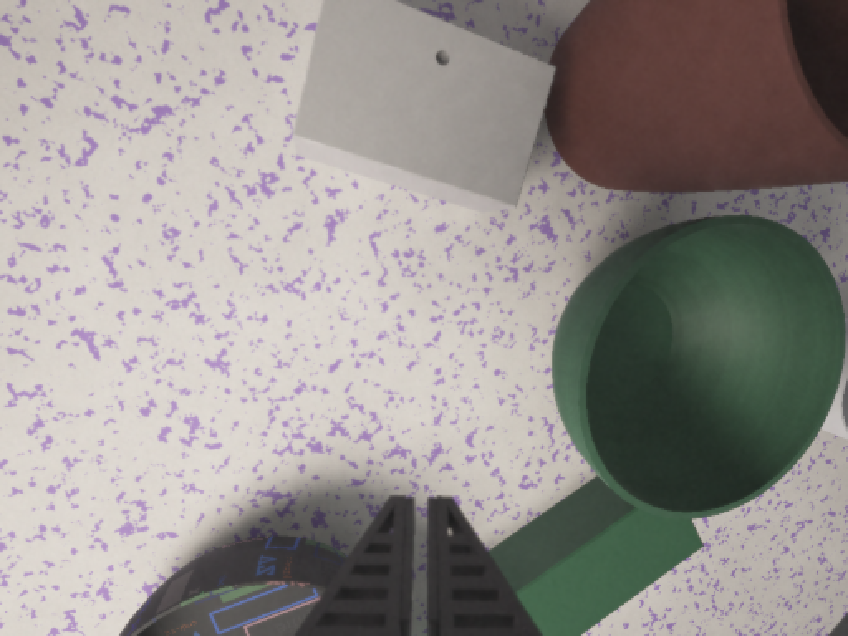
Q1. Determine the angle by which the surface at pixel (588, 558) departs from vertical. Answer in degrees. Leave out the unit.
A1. 90

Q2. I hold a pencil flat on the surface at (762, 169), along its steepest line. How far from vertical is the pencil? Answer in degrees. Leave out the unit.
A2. 1

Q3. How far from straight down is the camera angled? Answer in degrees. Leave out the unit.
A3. 16

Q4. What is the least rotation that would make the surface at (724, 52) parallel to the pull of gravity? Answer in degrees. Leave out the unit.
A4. 0

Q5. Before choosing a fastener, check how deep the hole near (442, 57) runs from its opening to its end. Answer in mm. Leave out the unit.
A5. 6

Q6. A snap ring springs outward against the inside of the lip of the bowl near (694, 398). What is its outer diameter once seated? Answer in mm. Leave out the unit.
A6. 94

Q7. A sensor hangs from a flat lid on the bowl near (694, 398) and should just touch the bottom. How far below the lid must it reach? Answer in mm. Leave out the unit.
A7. 48

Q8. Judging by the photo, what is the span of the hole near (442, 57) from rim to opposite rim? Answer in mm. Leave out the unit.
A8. 4

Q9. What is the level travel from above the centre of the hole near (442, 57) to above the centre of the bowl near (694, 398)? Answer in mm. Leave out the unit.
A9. 127

